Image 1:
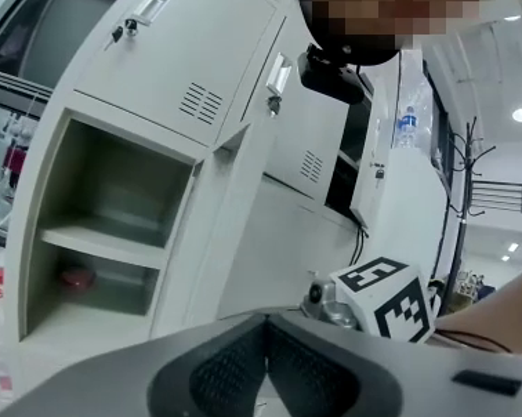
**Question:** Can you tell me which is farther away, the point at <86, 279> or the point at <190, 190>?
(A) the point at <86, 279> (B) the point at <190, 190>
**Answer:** A

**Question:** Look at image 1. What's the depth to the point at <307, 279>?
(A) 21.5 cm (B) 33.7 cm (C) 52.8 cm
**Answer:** C

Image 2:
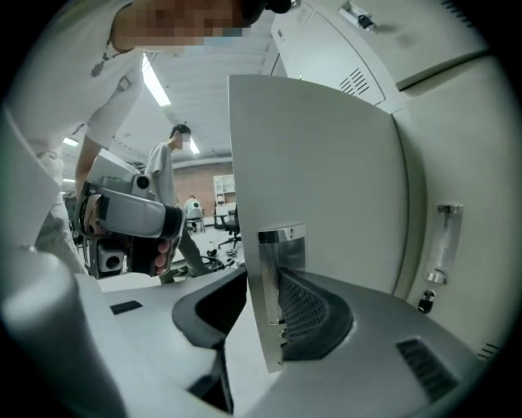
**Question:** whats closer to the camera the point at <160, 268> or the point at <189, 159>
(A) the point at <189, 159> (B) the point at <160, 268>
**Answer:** B

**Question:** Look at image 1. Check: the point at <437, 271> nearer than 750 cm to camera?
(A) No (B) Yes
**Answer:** B

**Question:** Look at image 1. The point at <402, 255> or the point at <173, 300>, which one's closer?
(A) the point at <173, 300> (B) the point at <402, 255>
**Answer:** A

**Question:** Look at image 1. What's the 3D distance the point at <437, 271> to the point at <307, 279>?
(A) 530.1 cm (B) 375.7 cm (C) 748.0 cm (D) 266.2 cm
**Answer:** A

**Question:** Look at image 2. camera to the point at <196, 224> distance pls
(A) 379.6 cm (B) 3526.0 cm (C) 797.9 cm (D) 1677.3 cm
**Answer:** A

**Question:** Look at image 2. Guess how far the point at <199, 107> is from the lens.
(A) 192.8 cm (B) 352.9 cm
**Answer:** A

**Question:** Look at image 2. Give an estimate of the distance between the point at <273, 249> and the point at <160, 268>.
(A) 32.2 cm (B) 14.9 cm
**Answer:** B

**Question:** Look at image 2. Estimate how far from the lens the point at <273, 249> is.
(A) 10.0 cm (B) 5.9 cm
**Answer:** A

